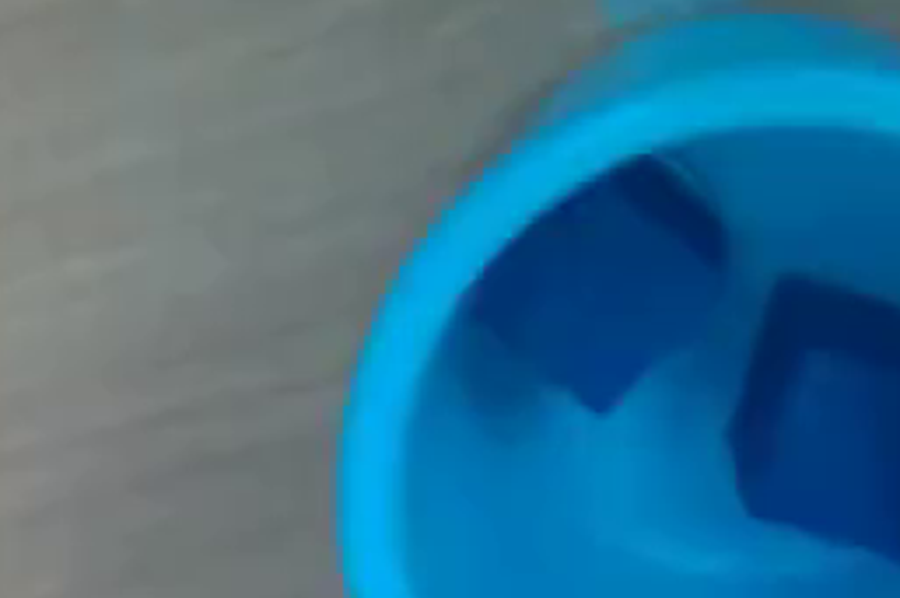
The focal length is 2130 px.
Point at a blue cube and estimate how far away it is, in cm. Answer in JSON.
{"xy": [863, 407], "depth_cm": 27.7}
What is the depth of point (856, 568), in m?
0.302
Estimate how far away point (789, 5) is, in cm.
29.6
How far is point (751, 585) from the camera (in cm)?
30.6
